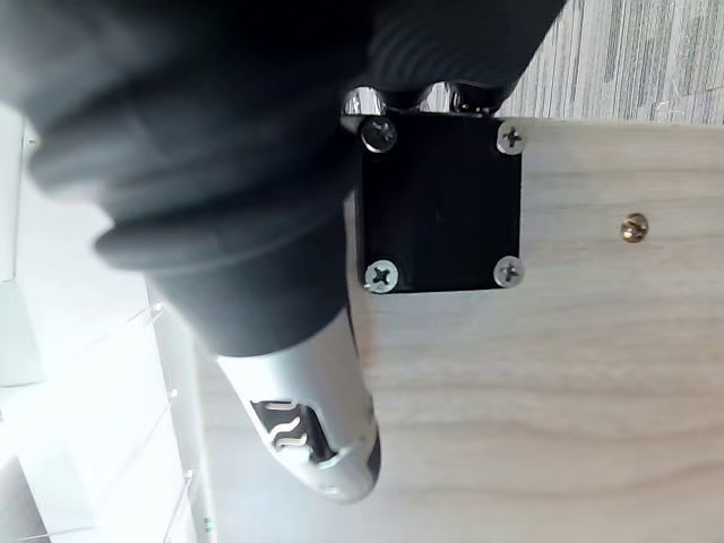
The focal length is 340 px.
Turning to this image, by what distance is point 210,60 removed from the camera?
1.70 inches

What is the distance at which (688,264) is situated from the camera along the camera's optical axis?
12.0 cm

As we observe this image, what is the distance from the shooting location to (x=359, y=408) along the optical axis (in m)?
0.09

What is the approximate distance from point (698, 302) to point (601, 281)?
0.04 m

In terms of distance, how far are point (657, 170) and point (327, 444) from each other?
13.7 centimetres

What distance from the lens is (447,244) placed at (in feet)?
0.34

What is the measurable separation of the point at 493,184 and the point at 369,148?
0.136 ft

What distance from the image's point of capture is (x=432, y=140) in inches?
3.85

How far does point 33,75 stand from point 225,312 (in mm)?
43

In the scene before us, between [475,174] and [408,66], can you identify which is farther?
[475,174]

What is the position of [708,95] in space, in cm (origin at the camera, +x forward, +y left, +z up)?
(71.6, -76.7, 40.1)

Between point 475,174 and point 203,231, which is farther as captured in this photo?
point 475,174

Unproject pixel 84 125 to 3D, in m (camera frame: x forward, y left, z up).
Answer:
(0.048, 0.037, 0.022)

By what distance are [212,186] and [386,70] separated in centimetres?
4.0

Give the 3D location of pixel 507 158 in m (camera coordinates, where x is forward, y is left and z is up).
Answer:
(0.105, -0.048, 0.038)

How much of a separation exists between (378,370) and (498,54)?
0.09 metres

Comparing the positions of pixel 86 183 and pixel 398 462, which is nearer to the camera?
pixel 86 183

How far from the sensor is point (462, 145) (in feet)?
0.33

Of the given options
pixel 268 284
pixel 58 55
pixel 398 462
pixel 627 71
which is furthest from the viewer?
pixel 627 71

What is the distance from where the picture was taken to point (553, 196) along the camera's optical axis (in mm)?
111

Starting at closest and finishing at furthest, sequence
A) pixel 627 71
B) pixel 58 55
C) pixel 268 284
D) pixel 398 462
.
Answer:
pixel 58 55 < pixel 268 284 < pixel 398 462 < pixel 627 71

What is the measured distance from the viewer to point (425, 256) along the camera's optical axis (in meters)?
0.10

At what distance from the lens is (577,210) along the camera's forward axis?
0.11 metres
